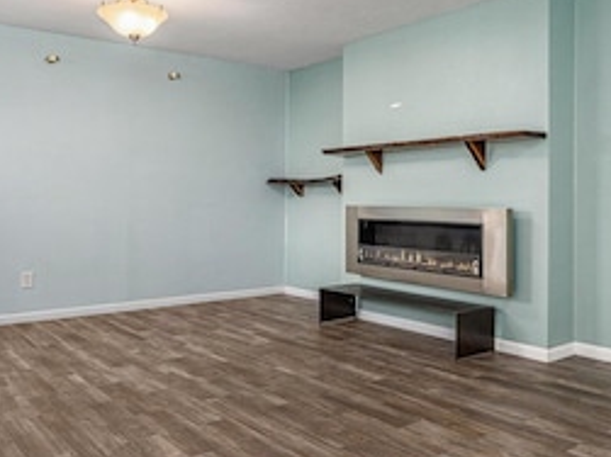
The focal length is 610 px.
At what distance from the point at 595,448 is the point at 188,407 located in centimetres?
193

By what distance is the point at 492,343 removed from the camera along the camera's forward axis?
161 inches

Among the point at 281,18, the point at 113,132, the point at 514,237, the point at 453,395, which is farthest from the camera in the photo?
the point at 113,132

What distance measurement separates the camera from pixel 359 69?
5.31m

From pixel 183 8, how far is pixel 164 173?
190 cm

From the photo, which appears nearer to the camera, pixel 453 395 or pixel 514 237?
pixel 453 395

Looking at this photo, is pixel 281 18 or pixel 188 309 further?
pixel 188 309

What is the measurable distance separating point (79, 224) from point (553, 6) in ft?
14.3

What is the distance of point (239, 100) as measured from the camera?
650 centimetres

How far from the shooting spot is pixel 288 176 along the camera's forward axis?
269 inches

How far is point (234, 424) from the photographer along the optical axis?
9.67 feet

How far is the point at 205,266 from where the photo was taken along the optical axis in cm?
639

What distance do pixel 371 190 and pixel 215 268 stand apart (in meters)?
2.00

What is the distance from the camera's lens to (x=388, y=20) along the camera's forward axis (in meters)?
4.69

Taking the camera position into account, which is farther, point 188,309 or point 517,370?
point 188,309

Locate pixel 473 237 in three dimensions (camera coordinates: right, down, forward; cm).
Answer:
(122, 5, 421)

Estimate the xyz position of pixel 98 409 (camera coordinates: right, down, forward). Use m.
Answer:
(-0.98, 0.88, 3.26)

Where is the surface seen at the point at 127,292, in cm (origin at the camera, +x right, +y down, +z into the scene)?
(-157, 57, 599)

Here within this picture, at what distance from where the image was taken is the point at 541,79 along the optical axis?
12.1ft

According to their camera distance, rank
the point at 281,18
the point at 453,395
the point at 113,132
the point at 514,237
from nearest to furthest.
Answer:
the point at 453,395, the point at 514,237, the point at 281,18, the point at 113,132

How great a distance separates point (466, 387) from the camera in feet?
10.8

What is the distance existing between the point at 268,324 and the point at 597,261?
266 cm

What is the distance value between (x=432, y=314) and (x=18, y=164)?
11.9ft
